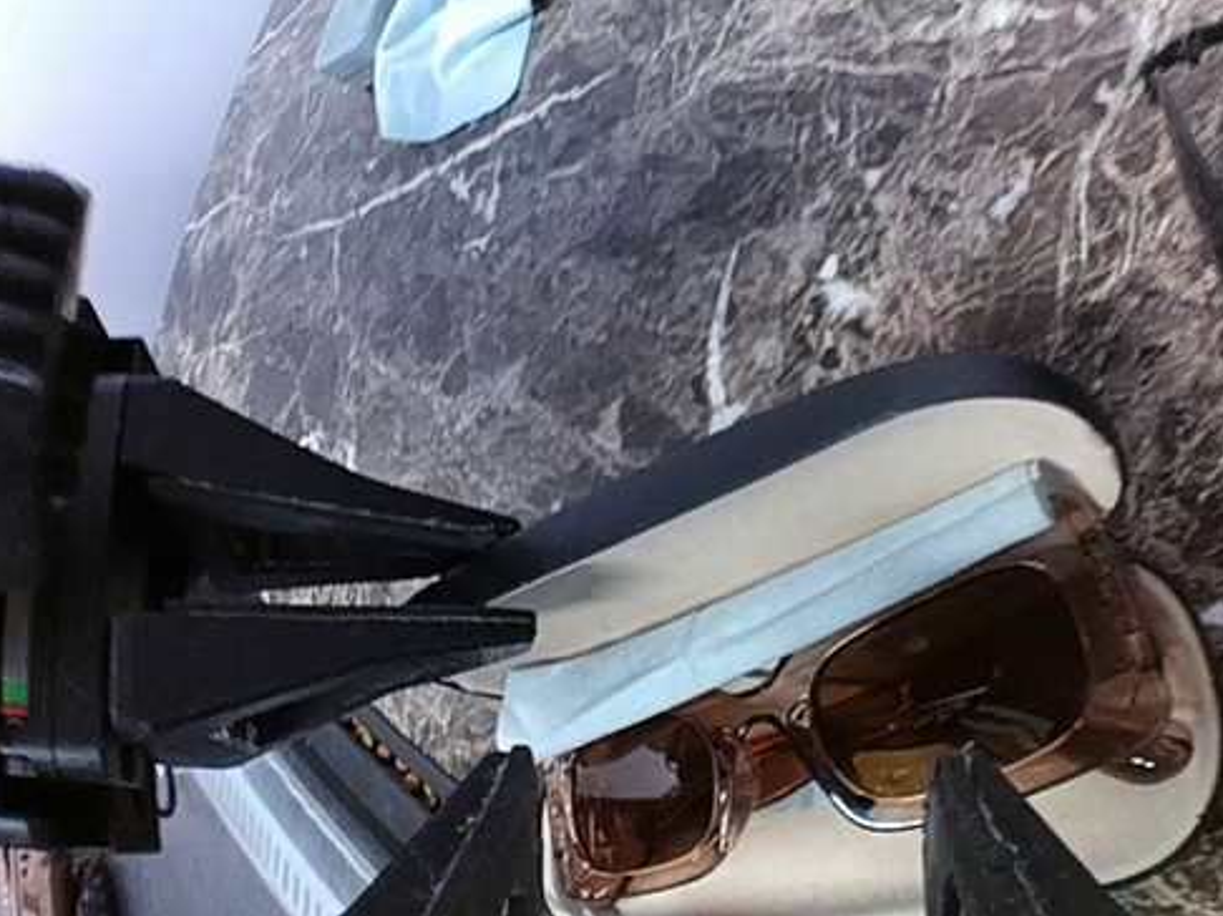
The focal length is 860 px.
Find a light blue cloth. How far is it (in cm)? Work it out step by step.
Position in the image: (564, 705)
Edges: (767, 581), (795, 651)
Size in pixels = √((795 − 767)² + (651 − 581)²) = 75 px
True size ≈ 1.3 cm
Depth = focal length × true size ÷ size in pixels = 860 × 1.3 ÷ 75 = 14.9 cm
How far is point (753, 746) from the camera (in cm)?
15.0
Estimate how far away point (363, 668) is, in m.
0.130
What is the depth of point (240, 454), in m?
0.136
